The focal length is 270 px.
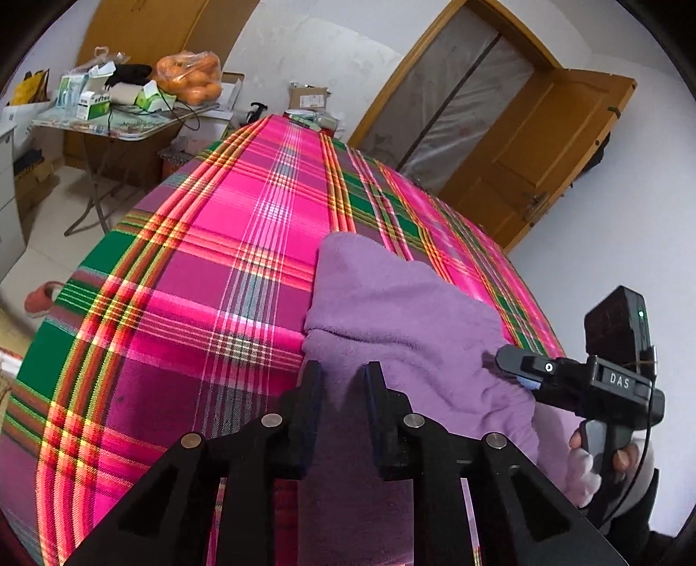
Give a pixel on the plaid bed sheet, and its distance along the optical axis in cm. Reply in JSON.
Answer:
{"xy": [209, 243], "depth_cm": 15.9}

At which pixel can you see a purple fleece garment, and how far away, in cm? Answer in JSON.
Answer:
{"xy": [391, 314], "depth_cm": 14.9}

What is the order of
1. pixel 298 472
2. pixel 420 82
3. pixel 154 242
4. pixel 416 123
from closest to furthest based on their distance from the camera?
1. pixel 298 472
2. pixel 154 242
3. pixel 420 82
4. pixel 416 123

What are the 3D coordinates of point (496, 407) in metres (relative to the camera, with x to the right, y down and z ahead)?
(0.106, 0.077, 0.157)

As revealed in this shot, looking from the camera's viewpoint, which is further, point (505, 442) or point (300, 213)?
point (300, 213)

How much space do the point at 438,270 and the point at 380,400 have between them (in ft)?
0.850

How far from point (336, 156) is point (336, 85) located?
4.054ft

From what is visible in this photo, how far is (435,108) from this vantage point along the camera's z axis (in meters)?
1.477

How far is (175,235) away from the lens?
0.147 meters

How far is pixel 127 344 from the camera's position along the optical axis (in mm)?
93

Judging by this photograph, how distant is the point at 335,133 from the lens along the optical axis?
1.248 meters

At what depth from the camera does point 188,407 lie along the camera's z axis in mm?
95

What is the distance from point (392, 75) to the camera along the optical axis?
1.137 metres

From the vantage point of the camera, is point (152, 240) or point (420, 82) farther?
point (420, 82)

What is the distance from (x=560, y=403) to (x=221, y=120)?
1.653 metres

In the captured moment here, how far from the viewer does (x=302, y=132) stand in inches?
18.11

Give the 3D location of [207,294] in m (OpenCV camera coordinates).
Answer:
(-0.078, -0.003, 0.136)

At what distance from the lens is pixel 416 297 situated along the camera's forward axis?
16.9cm

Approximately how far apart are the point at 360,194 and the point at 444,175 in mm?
1870
